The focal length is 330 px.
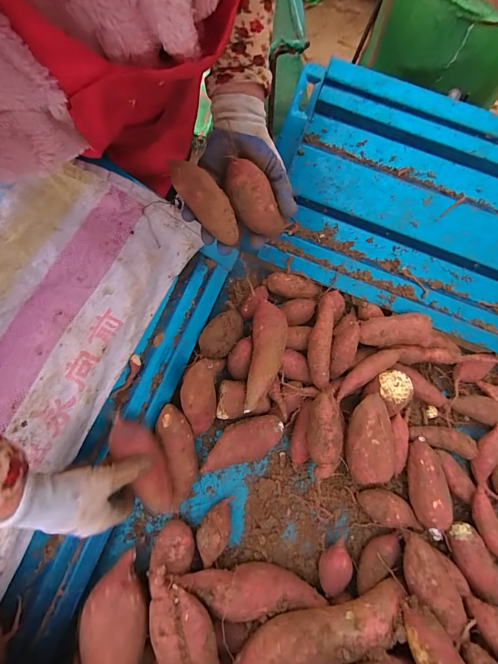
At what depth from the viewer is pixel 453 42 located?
663mm

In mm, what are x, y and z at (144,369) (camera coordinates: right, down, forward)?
(-157, 56, 492)

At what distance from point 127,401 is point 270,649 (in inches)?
14.01

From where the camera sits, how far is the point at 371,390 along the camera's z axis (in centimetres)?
49.6

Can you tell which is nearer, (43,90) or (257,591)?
(43,90)

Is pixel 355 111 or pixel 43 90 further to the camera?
pixel 355 111

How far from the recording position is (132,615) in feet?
1.339

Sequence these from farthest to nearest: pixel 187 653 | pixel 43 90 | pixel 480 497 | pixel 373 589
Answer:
pixel 480 497 > pixel 373 589 > pixel 187 653 > pixel 43 90

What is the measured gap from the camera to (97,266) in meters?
0.433

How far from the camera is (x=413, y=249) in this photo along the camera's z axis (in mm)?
531

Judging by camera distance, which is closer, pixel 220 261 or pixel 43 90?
pixel 43 90

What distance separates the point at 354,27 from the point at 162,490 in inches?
83.49

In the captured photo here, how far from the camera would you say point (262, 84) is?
1.217 ft

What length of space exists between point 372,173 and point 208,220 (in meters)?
0.296

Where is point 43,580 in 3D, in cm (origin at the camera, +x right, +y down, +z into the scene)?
(-27.6, 33.5, 44.2)

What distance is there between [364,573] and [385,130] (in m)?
0.649

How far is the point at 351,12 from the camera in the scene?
1623 millimetres

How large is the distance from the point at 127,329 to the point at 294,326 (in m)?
0.254

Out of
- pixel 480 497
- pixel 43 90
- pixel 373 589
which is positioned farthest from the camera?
pixel 480 497

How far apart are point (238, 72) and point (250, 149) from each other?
0.075 metres

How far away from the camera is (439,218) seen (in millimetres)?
505

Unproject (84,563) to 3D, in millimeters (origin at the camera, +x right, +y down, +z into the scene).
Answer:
(-227, 319, 453)

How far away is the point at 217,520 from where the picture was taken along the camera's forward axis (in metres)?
0.467
